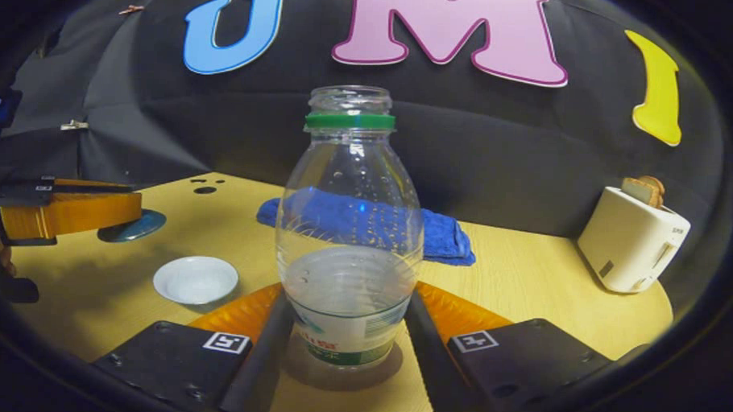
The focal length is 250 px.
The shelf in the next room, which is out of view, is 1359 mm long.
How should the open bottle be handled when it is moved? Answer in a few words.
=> Keep upright, grip gently
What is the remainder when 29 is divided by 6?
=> The remainder when 29 is divided by 6 is 5.
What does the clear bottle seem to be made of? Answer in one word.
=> Plastic
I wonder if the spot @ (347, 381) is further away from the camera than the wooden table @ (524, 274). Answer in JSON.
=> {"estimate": false}
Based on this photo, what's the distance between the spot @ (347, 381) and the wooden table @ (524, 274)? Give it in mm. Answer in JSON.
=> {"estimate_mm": 335}
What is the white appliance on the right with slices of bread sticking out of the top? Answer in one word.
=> Toaster
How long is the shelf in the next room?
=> The shelf in the next room is 1359 mm long.
